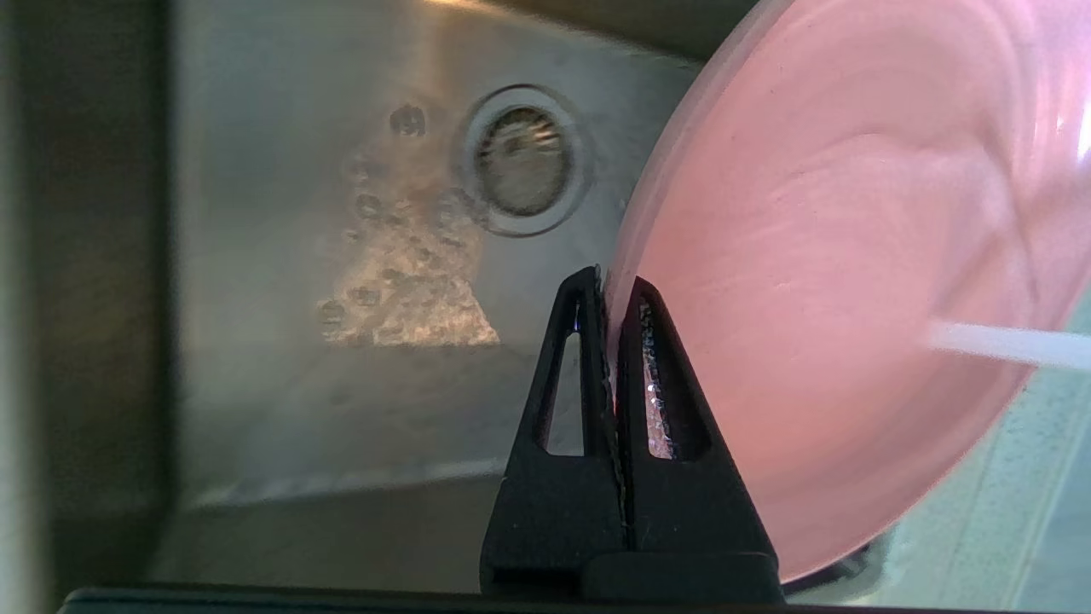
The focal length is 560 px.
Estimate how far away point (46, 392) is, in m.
0.187
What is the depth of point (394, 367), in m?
0.417
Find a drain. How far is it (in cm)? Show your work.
Pixel: (524, 160)
Opposite edges: (524, 85), (524, 235)
Span in the image = 235 − 85 = 150 px
True span ≈ 11.0 cm
Depth = focal length × true span / span in the image = 560 × 11.0 / 150 = 41.1 cm
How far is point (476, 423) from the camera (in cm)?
46.3
